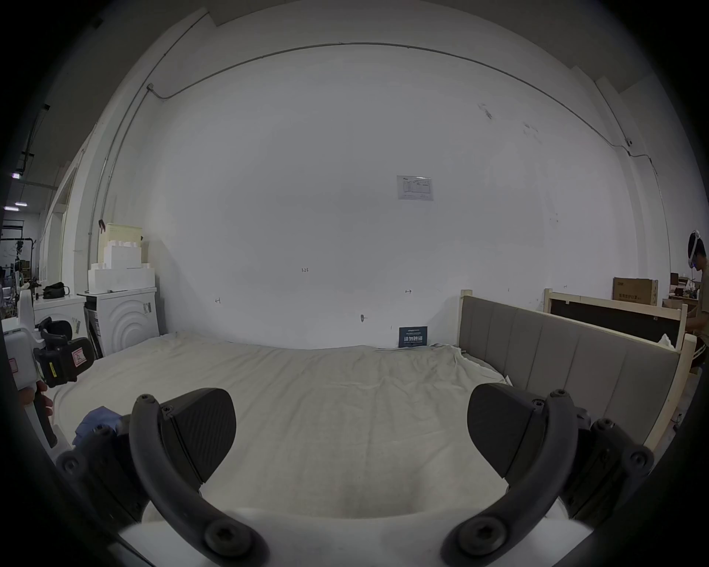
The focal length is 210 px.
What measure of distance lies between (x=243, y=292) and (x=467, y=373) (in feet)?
4.338

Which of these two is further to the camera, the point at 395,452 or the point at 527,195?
the point at 527,195

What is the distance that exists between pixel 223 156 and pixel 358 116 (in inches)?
40.77

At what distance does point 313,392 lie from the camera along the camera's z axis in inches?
27.29

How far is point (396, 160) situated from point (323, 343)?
123.2cm

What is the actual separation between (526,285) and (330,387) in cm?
145.5

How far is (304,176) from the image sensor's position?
118.4 cm

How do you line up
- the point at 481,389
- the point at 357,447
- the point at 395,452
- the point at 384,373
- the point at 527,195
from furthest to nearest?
the point at 527,195
the point at 384,373
the point at 357,447
the point at 395,452
the point at 481,389

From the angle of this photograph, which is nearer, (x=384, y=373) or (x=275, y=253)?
(x=384, y=373)

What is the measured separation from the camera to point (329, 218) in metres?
1.198

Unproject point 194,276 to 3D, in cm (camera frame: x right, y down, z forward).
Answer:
(-116.7, -5.4, 123.7)

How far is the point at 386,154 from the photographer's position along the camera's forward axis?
1.166m

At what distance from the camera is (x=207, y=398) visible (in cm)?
6.3

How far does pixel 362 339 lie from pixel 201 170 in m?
1.736

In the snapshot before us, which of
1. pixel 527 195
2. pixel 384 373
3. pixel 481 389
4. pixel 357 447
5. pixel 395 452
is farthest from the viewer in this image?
pixel 527 195

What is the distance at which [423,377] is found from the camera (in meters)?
0.775

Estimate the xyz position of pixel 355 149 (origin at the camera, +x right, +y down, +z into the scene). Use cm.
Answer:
(0.6, -86.4, 116.7)

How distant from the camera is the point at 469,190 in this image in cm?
116.6

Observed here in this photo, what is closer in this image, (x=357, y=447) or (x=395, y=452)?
(x=395, y=452)

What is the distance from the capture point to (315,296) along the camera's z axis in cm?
122.1

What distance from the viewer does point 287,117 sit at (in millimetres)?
1156

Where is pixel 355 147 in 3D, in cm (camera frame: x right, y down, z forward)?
(0.1, -87.6, 116.7)

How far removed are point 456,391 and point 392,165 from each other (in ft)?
4.135
